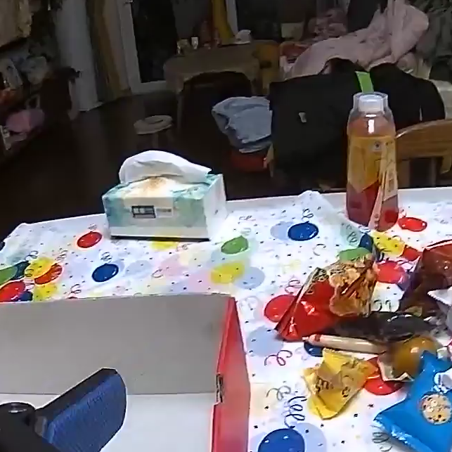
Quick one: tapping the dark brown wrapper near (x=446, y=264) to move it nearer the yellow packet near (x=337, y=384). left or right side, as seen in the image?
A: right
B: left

A: right

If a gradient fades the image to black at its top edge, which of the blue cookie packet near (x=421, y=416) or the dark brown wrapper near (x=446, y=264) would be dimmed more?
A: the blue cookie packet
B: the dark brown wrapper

B: the dark brown wrapper

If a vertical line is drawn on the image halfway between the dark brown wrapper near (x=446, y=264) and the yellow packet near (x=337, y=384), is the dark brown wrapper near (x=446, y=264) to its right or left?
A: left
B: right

B: right

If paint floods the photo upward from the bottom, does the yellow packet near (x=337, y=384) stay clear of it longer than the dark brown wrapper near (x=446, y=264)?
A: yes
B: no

B: no

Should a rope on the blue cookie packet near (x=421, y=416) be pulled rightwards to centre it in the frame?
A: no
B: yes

A: no

